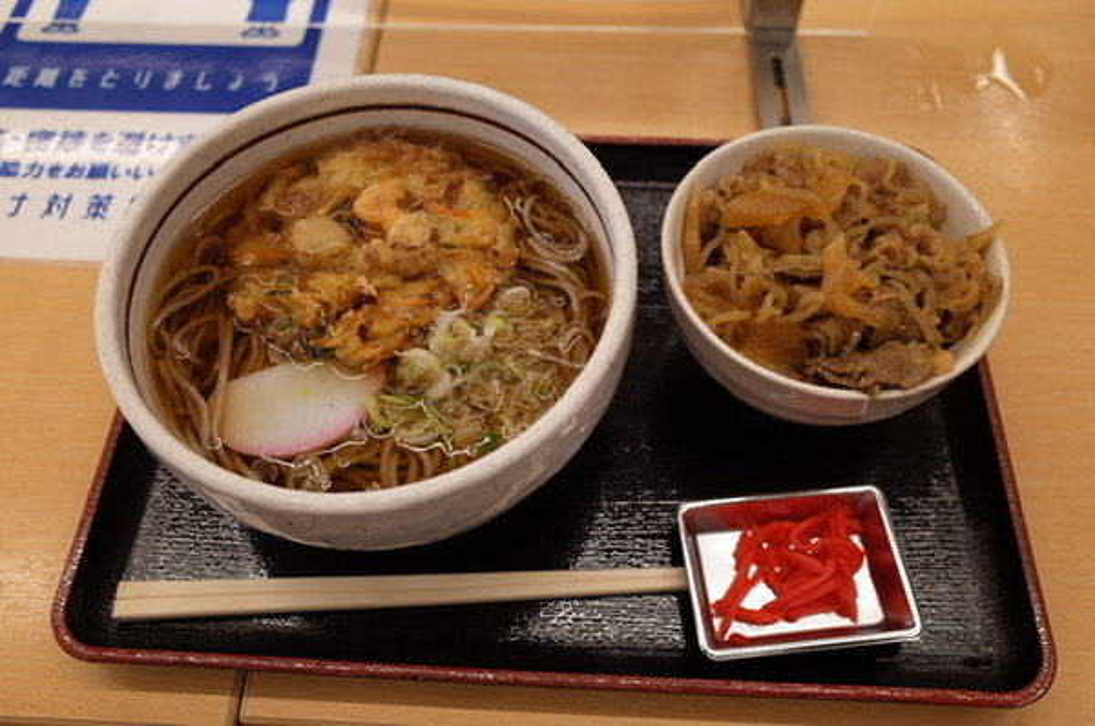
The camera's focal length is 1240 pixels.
(1) Depth estimate for the small square metal dish at (814, 588), please. Measure in cm.
Solution: 44.0
(2) Compute the depth of the wooden chopstick at (382, 590) in camera coordinates. Measure in cm.
Solution: 43.5
(3) How long is the wooden chopstick at (382, 590) from one end to the other? Measure in cm.
Solution: 20.1
(4) real length of the black lacquer tray at (615, 528)? Measure in cm.
Solution: 34.8
(5) What depth does the camera see the black lacquer tray at (615, 528) at? Measure in cm.
Solution: 46.0
